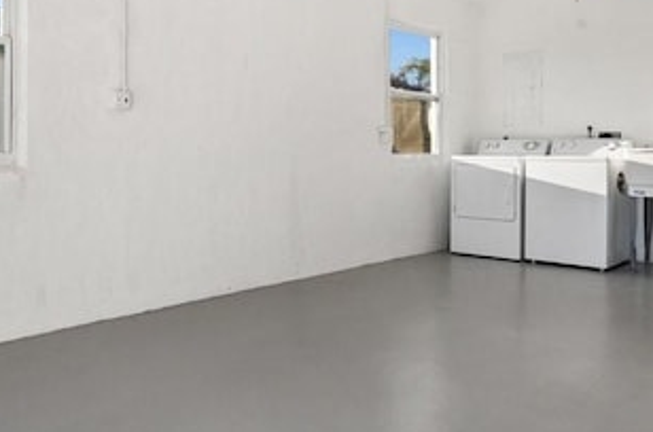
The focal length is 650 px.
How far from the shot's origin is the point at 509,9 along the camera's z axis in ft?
20.8

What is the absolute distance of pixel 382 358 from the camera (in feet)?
10.3

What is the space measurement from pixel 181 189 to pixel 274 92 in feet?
3.46

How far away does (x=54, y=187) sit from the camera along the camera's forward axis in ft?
11.5

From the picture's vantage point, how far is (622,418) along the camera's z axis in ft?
8.11

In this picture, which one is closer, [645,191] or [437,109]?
[645,191]

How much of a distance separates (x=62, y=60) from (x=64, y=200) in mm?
757

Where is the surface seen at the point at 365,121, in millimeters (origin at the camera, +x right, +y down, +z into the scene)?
(329, -807, 5410)

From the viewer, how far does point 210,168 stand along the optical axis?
427 centimetres

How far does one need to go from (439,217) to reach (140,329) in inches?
136

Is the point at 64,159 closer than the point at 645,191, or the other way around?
the point at 64,159

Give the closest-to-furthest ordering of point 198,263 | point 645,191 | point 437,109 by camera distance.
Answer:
point 198,263 → point 645,191 → point 437,109

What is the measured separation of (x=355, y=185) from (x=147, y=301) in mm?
2047

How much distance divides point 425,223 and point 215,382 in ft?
11.8

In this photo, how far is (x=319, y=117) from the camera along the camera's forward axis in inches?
197

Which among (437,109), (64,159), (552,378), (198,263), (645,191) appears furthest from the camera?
(437,109)

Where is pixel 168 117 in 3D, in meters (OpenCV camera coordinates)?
(-0.98, -0.62, 4.00)

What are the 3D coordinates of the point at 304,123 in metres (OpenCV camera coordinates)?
(-0.17, -0.71, 4.89)

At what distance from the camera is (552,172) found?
5.45 metres

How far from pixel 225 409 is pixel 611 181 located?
393 cm

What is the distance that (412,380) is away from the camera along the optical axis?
2.87 metres

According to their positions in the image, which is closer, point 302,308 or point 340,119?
point 302,308

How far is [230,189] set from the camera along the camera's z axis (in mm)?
4406
